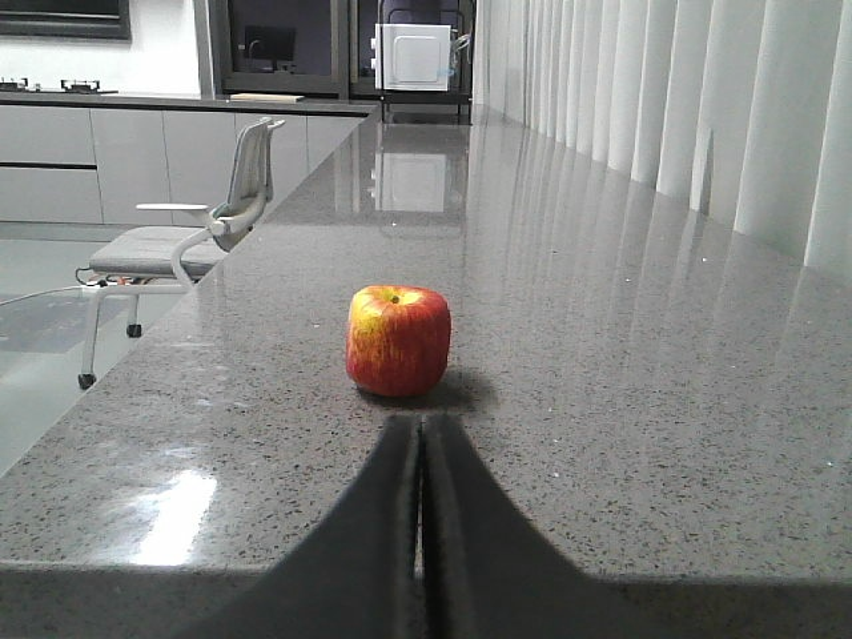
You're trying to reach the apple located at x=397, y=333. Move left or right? left
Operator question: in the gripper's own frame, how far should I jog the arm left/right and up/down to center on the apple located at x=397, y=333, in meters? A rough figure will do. 0.01 m left and 0.09 m down
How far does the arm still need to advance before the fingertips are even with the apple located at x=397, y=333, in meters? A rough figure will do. 0.26 m
